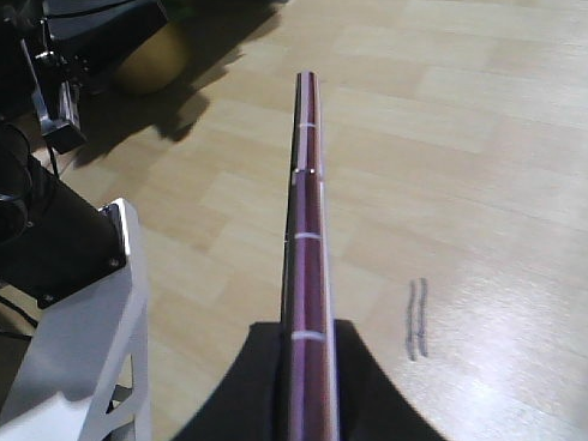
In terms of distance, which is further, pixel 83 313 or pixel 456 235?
pixel 456 235

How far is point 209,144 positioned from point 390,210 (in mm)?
647

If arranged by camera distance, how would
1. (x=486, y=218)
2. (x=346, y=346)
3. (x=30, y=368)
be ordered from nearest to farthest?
(x=346, y=346) → (x=30, y=368) → (x=486, y=218)

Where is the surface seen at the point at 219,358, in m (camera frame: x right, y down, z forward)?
(-0.171, 0.317, 1.363)

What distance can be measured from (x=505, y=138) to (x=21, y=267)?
1.167 m

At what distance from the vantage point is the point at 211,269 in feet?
4.978

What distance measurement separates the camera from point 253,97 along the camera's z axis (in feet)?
5.980

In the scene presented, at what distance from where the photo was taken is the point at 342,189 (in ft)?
4.893

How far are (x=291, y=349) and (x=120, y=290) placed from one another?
18.49 inches

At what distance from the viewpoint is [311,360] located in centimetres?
9.9

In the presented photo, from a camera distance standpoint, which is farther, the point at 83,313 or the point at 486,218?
the point at 486,218

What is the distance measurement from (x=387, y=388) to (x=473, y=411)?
109.6 cm

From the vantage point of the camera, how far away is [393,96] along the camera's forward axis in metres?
1.600

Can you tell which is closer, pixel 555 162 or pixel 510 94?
pixel 555 162

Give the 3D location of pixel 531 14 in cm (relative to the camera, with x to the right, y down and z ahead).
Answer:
(62.7, -54.5, 157.3)

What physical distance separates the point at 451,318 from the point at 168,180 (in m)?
0.946

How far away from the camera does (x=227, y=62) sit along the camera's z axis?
77.42 inches

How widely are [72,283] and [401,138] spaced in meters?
1.107

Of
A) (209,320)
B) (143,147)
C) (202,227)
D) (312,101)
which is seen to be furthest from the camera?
(143,147)

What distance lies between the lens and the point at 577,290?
3.723 ft

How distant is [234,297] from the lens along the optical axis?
1.440 m

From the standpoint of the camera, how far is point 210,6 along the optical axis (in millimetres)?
2189

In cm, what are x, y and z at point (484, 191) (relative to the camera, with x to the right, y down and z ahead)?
(42.7, -6.6, 133.0)
